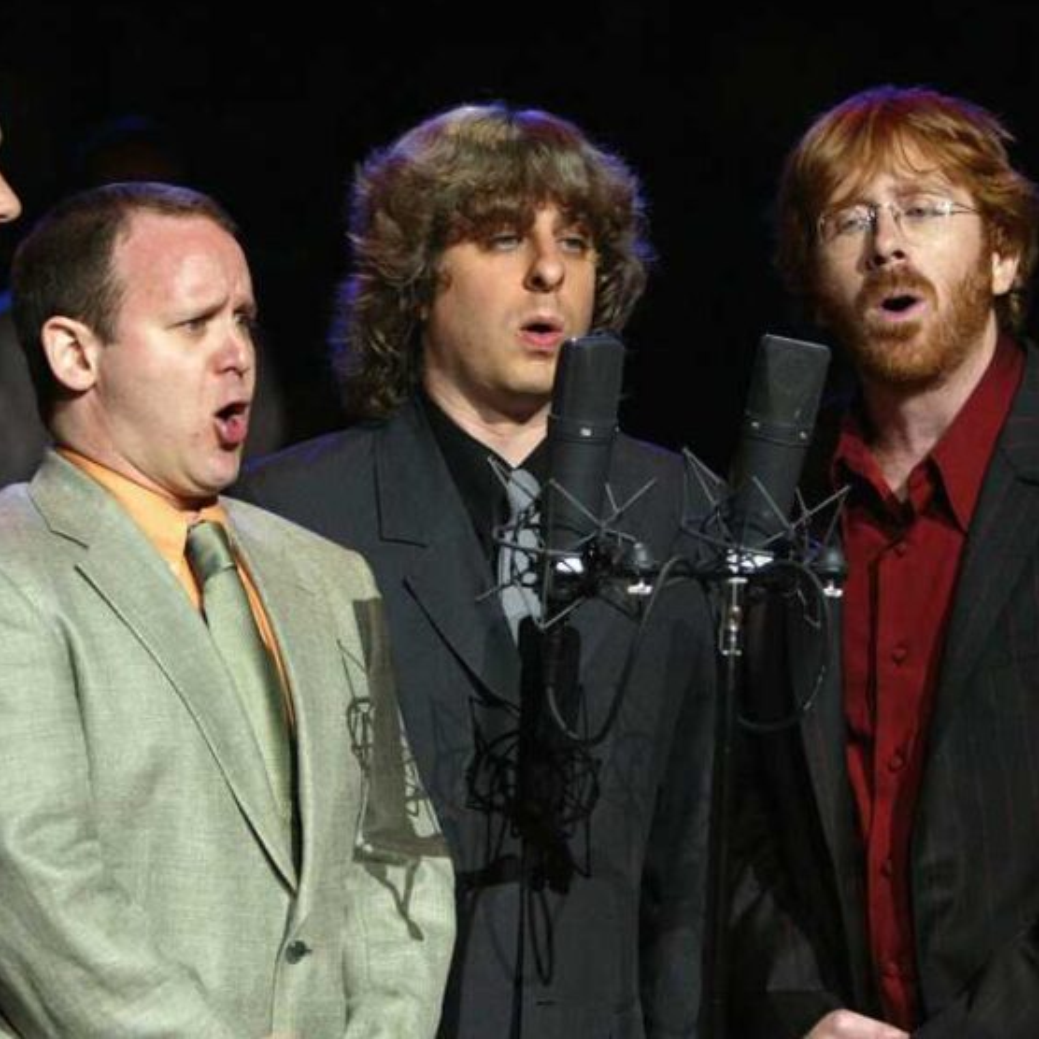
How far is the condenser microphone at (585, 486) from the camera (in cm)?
531.6
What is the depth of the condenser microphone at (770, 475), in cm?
529.7
